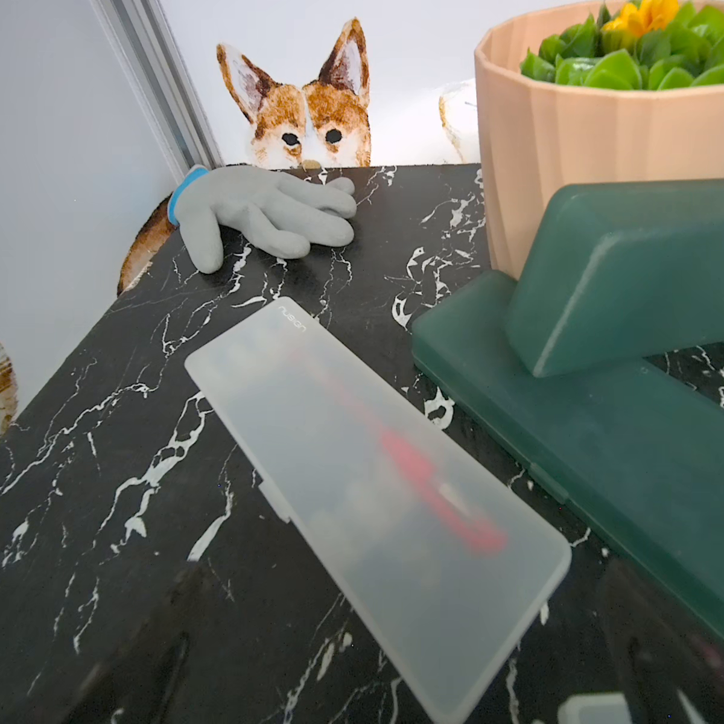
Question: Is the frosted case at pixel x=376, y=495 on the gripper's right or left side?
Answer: left

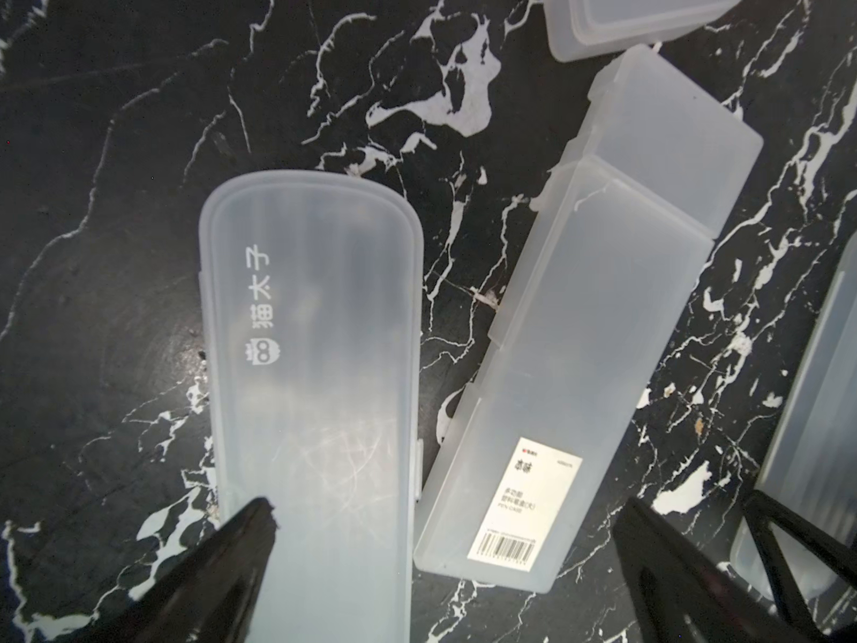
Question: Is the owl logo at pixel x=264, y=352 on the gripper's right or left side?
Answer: left

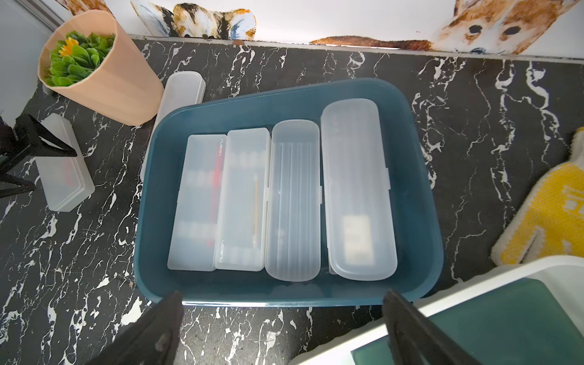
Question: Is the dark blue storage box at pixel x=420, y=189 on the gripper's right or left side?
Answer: right

